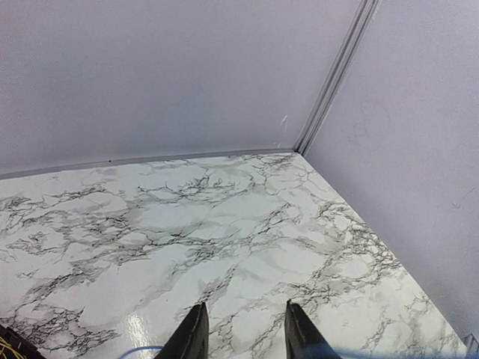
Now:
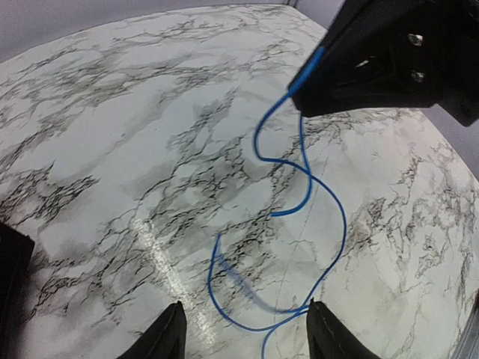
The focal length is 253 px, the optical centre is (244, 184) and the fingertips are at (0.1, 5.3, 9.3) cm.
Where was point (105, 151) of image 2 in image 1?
[127, 311]
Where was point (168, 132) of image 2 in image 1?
[177, 305]
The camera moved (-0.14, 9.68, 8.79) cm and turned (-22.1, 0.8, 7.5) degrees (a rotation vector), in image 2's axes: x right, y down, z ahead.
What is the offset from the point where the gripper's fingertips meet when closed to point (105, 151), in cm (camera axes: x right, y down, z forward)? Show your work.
In image 1: (127, 311)
Lens distortion: too large to triangulate
Depth: about 21.8 cm
Right of the camera: about -13.3 cm
Down from the camera: about -3.2 cm
From the fingertips = (right, down, depth) - fingertips = (-13.3, -3.2, 21.8) - (0.1, 5.3, 9.3) = (-13.4, -8.5, 12.5) cm
Between the fingers? no
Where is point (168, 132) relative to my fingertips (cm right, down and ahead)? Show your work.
In image 1: (177, 305)
Lens distortion: too large to triangulate
Depth: about 24.5 cm
Right of the camera: about -7.6 cm
Down from the camera: about -5.2 cm
From the fingertips = (right, down, depth) - fingertips = (-7.6, -5.2, 24.5) - (0.1, 5.3, 9.3) = (-7.7, -10.5, 15.2) cm
Between the fingers? no
